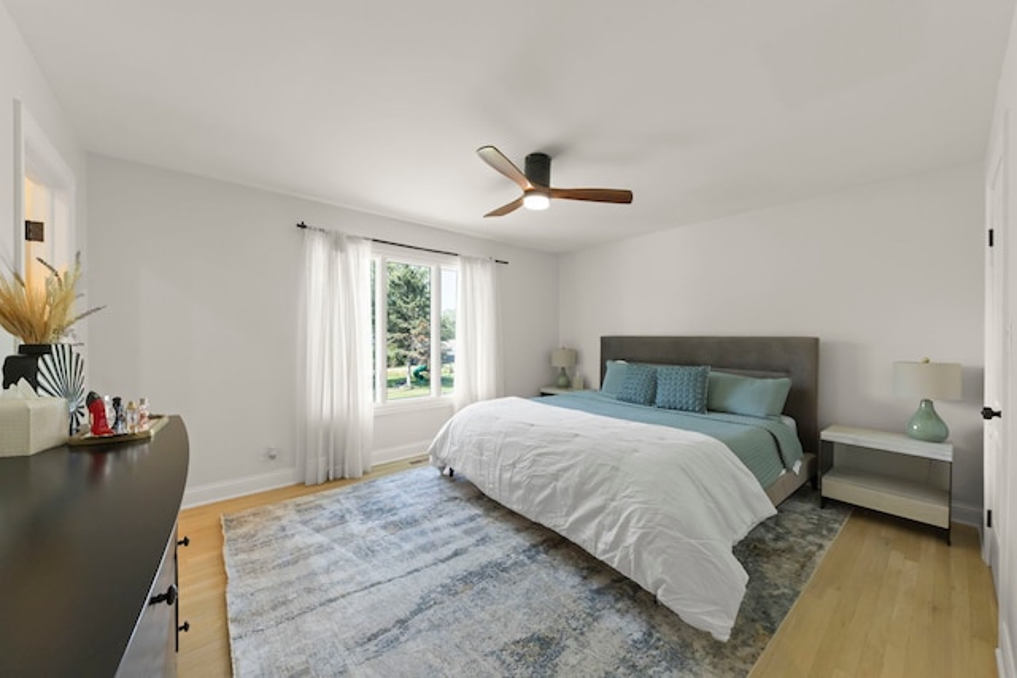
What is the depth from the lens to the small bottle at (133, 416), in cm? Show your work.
Edge pixels: (132, 400), (132, 432)
Real span parallel to the image plane ≈ 10.9 cm
Span in the image = 432 - 400 = 32 px
Focal length ≈ 410 px
Distance from the camera = focal length · real span / span in the image = 410 · 10.9 / 32 = 139.7 cm
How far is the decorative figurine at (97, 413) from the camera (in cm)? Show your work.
Edge pixels: (91, 391), (102, 436)
Real span parallel to the image plane ≈ 14.6 cm
Span in the image = √((102 - 91)² + (436 - 391)²) = 46 px
Distance from the camera = focal length · real span / span in the image = 410 · 14.6 / 46 = 130.1 cm
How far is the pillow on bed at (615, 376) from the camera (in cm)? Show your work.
Edge pixels: (619, 360), (608, 396)
Real span parallel to the image plane ≈ 38.3 cm
Span in the image = √((619 - 608)² + (396 - 360)²) = 38 px
Distance from the camera = focal length · real span / span in the image = 410 · 38.3 / 38 = 413.2 cm
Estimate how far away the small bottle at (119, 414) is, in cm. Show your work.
Edge pixels: (118, 396), (118, 433)
Real span parallel to the image plane ≈ 12.6 cm
Span in the image = 433 - 396 = 37 px
Distance from the camera = focal length · real span / span in the image = 410 · 12.6 / 37 = 139.6 cm
